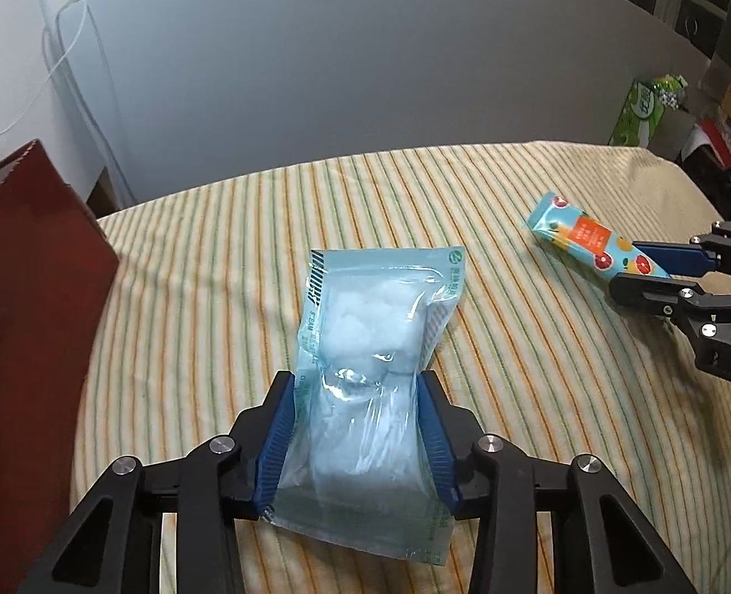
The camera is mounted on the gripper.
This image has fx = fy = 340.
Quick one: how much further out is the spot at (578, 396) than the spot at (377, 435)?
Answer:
Taking the spot at (377, 435) as the reference, the spot at (578, 396) is farther away by 25 mm.
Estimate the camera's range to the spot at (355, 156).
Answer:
The image puts the spot at (355, 156) at a depth of 222 mm.
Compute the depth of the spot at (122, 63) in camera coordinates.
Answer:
From where the picture was taken, the spot at (122, 63) is about 329 mm away.
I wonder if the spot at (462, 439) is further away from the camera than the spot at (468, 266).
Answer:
no
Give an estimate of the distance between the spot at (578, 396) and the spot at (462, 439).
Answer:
The spot at (578, 396) and the spot at (462, 439) sit about 91 mm from each other.
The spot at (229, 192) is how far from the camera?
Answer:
Looking through the camera, the spot at (229, 192) is about 206 mm away.
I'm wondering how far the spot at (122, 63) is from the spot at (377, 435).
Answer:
The Euclidean distance from the spot at (377, 435) to the spot at (122, 63) measures 596 mm.
